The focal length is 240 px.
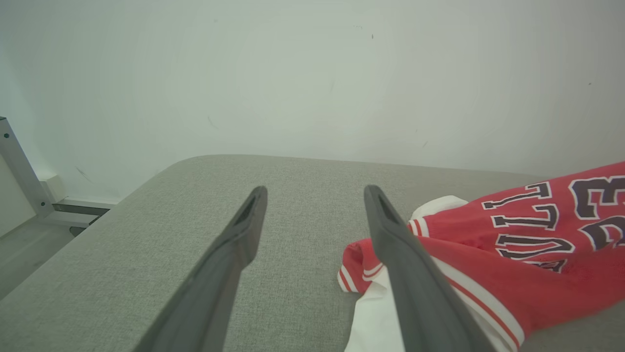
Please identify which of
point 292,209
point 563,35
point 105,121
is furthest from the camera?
point 105,121

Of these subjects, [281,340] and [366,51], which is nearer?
[281,340]

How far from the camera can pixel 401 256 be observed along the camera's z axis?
0.251 feet

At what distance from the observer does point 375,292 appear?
200 mm

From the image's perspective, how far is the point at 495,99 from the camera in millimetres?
582

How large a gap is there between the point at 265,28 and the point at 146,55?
1.014 feet

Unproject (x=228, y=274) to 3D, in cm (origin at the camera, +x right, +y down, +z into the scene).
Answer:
(-2.4, 2.6, 6.9)

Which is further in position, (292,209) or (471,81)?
(471,81)

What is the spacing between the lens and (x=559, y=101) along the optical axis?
0.574m

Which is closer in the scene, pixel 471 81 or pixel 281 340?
pixel 281 340

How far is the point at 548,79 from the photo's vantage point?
0.554m

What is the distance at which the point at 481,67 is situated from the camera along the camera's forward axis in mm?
551

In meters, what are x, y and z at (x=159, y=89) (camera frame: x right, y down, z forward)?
(-0.399, -0.252, 0.610)

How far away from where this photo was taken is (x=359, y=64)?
56.3 centimetres

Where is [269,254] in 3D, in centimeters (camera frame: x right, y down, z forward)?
(-4.6, 7.5, 25.7)

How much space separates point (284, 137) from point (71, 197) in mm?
785

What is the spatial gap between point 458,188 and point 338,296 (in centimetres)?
30.1

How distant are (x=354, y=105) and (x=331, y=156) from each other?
147 mm

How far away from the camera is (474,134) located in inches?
24.55

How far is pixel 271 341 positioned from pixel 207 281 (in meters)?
0.161

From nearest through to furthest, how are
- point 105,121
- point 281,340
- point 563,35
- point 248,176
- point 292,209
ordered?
point 281,340
point 292,209
point 248,176
point 563,35
point 105,121

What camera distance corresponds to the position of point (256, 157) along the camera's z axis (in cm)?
49.7

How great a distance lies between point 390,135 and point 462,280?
1.693 ft
